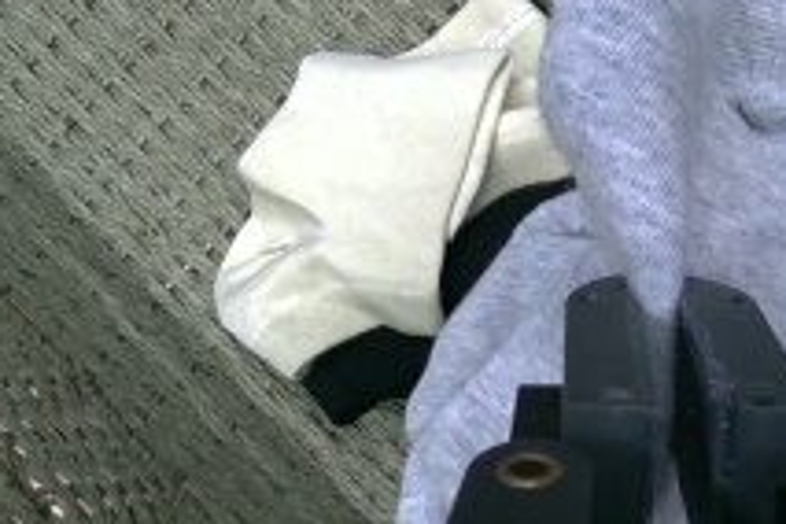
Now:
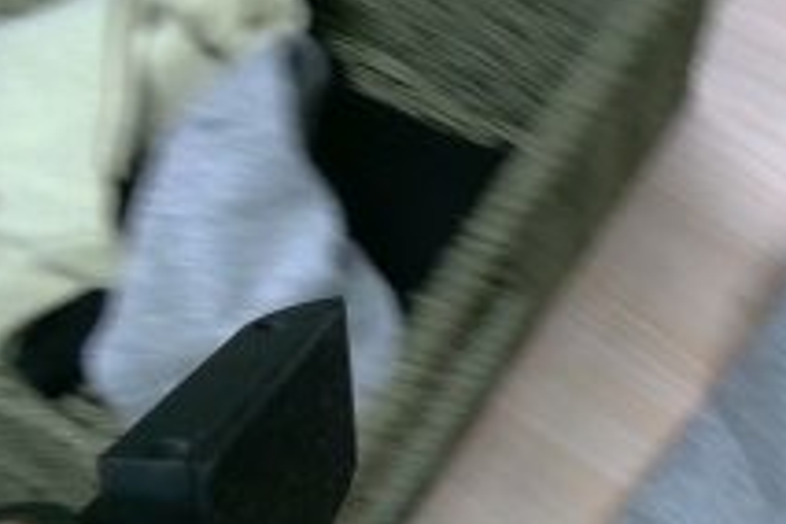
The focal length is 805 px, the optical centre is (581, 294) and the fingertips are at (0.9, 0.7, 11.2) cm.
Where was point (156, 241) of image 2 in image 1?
[495, 319]
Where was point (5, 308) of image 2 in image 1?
[312, 331]
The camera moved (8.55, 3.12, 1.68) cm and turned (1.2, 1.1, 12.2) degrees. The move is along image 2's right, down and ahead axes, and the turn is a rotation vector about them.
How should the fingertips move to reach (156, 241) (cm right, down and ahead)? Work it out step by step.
In image 1: (495, 319)
Lens distortion: small
With the camera's turn undone = (495, 319) rotated by (-1.2, -1.1, -12.2) degrees = (488, 355)
Shift in x = 488 - 156 = 332 px
Pixels from centre = 488 - 581 = -93 px
Depth = (focal length · move right - pixels from centre · move ahead) / shift = (805 · 8.55 - (-93) · 1.68) / 332 = (6882.75 - (-156.24)) / 332 = 7038.99 / 332 = 21.2 cm
Right of the camera = (x - centre x) · depth / focal length = (156 - 581) · 21.2 / 805 = -11.2 cm
Down from the camera = (y - centre y) · depth / focal length = (241 - 294) · 21.2 / 805 = -1.4 cm
From the fingertips = (right, down, depth) - fingertips = (-11.2, -1.4, 21.2) - (0.9, 0.7, 11.2) = (-12.1, -2.1, 10.0) cm
If I closed now, would that point be between the fingertips? no
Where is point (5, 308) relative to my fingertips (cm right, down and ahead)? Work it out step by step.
In image 1: (312, 331)
Lens distortion: small
With the camera's turn undone = (312, 331) rotated by (-1.2, -1.1, -12.2) degrees = (310, 406)
Shift in x = 310 - 5 = 305 px
Pixels from centre = 310 - 581 = -271 px
Depth = (focal length · move right - pixels from centre · move ahead) / shift = (805 · 8.55 - (-271) · 1.68) / 305 = (6882.75 - (-455.28)) / 305 = 7338.03 / 305 = 24.1 cm
Right of the camera ≈ -17.4 cm
Down from the camera ≈ 0.4 cm
From the fingertips = (right, down, depth) - fingertips = (-17.4, 0.4, 24.1) - (0.9, 0.7, 11.2) = (-18.3, -0.3, 12.9) cm
If I closed now, would that point be between the fingertips? no
